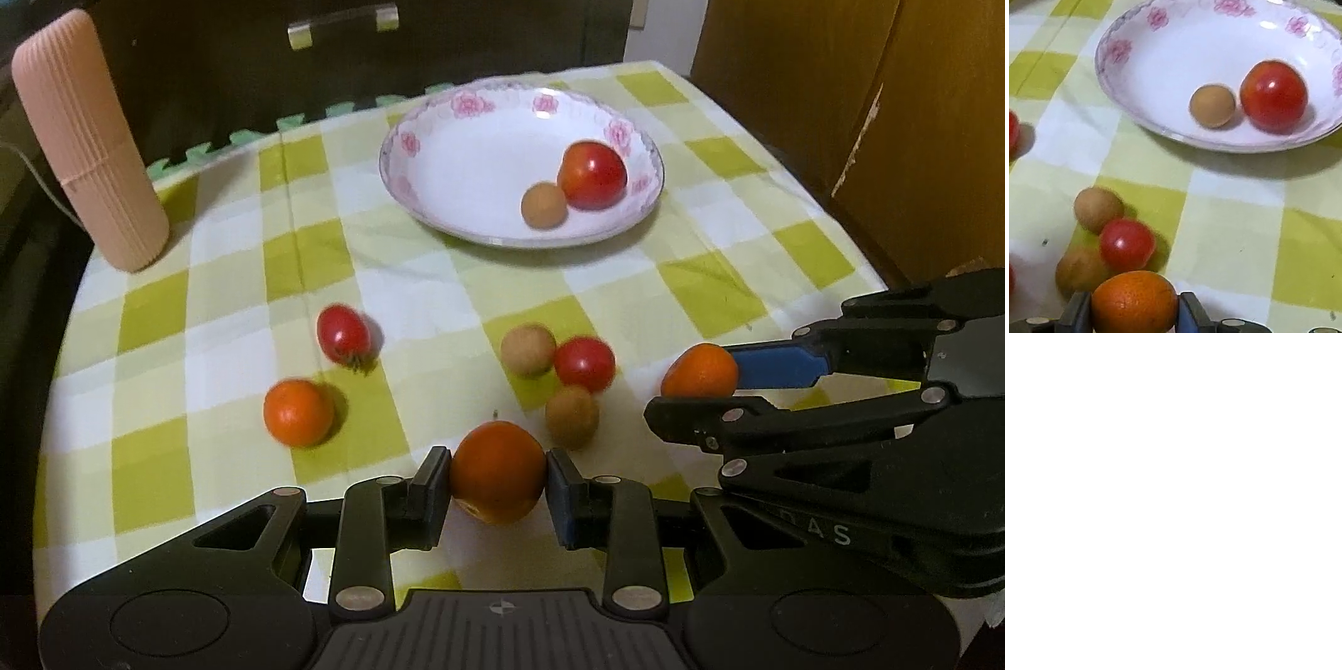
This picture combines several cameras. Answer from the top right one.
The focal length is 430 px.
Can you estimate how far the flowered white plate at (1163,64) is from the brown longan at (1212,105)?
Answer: approx. 0.075 meters
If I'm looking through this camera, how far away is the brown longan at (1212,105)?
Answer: approx. 0.250 meters
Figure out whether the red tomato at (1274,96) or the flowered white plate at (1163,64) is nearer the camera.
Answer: the red tomato
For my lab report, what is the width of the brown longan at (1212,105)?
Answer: approx. 0.029 meters
